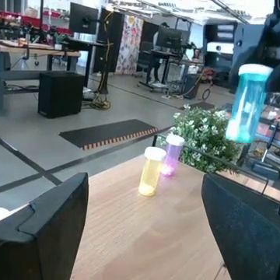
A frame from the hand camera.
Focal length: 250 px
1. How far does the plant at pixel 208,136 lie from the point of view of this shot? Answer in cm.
54.0
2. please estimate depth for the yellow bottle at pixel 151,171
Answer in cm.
32.5
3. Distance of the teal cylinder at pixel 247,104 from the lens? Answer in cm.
19.4
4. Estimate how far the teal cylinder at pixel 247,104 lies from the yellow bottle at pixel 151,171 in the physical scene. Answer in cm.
15.9
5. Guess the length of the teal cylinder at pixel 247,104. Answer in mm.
63
